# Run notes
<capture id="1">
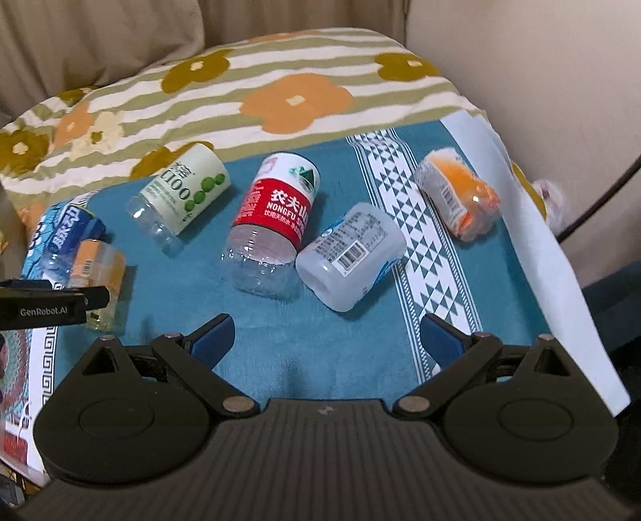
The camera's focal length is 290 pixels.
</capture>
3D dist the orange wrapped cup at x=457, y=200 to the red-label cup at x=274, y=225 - 16.3 cm
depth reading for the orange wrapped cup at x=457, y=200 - 25.1 cm
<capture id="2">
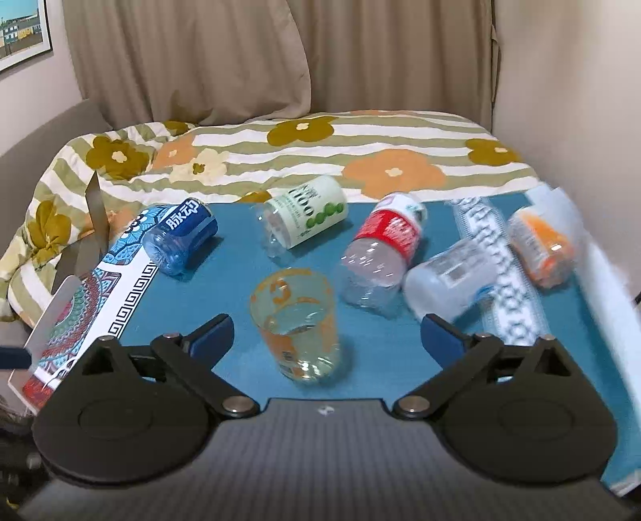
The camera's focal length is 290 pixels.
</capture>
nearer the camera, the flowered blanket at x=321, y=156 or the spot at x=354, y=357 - the spot at x=354, y=357
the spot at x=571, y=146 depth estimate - 67.5 cm
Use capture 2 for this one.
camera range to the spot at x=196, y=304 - 30.7 cm
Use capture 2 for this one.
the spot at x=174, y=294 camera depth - 32.0 cm
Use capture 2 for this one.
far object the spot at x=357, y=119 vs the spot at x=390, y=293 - the spot at x=357, y=119
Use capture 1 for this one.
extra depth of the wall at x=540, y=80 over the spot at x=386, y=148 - 18.1 cm
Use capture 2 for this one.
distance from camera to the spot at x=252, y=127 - 114.4 cm
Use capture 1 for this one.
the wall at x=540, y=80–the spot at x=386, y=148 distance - 60.3 cm
